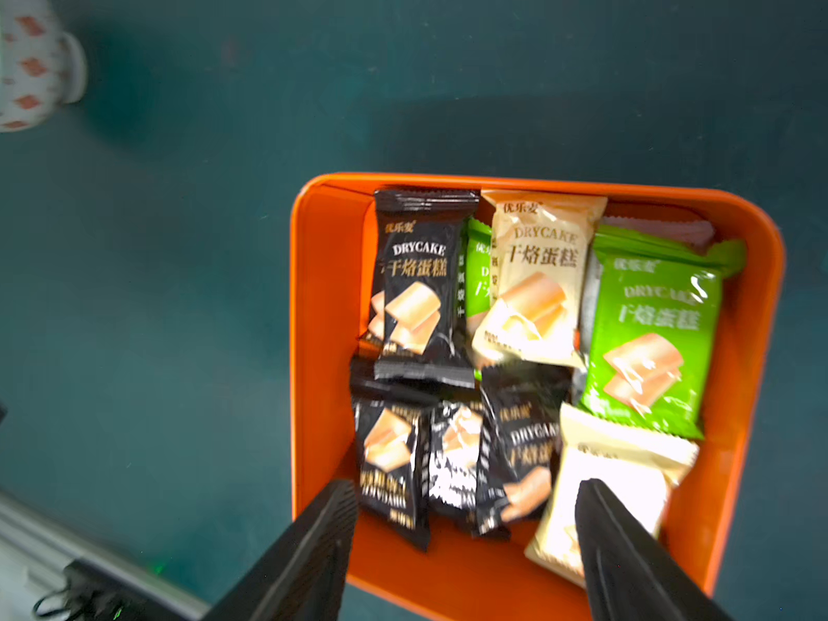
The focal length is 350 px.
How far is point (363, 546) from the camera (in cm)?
19.5
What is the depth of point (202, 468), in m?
0.29
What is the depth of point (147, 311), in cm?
29.0
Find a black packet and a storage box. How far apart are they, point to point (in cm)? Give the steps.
Black packet: at (524, 388), depth ~ 17.0 cm
Storage box: at (475, 579), depth ~ 18.8 cm
Offset across the image ~ 10.2 cm
Depth offset = 18.8 - 17.0 = 1.8 cm
Total distance = sqrt(offset across the image**2 + depth offset**2) = sqrt(10.2**2 + 1.8**2) = 10.4 cm
